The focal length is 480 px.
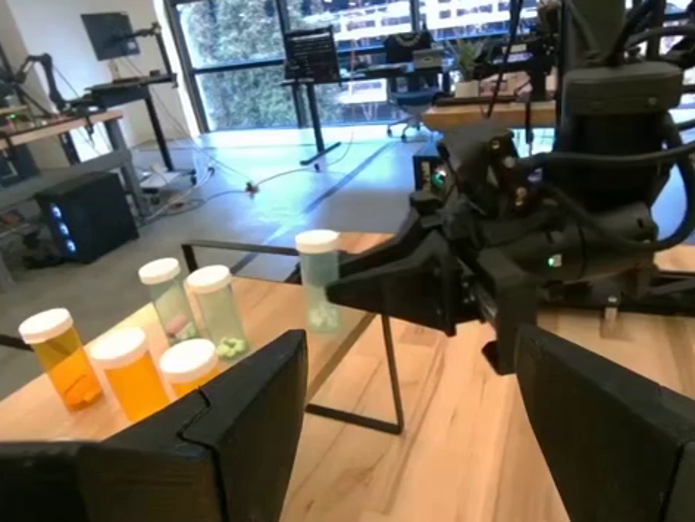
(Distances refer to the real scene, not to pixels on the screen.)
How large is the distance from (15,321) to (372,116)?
3.235 meters

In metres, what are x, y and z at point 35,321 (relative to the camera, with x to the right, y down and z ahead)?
(-0.186, 0.036, 0.289)

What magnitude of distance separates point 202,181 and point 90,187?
123.1 centimetres

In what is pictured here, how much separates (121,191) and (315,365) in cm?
338.1

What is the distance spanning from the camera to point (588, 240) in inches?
11.10

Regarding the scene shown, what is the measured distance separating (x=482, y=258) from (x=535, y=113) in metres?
1.538

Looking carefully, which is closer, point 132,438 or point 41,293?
point 132,438

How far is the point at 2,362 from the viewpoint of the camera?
7.067 feet

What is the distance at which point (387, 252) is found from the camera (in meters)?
0.313

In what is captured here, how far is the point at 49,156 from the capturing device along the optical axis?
3.622m

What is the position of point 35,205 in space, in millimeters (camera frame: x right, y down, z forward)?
(-2102, -377, 3280)

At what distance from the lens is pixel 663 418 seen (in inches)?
2.43

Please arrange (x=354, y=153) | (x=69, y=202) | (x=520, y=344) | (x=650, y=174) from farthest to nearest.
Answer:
(x=354, y=153), (x=69, y=202), (x=650, y=174), (x=520, y=344)

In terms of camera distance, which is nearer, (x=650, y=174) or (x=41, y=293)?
(x=650, y=174)

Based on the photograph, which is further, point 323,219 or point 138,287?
point 323,219

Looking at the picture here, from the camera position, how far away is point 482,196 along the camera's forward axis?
272mm

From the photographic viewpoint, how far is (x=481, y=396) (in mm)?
464

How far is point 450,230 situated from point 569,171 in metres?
0.077

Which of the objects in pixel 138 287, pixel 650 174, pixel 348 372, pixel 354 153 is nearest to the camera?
pixel 650 174

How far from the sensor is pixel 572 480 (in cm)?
8.0

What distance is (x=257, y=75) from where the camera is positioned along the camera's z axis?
4776 millimetres

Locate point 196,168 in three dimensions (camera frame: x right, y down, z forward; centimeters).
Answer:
(-135.1, -83.0, 432.5)

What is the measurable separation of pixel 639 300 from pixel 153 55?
4.228 meters
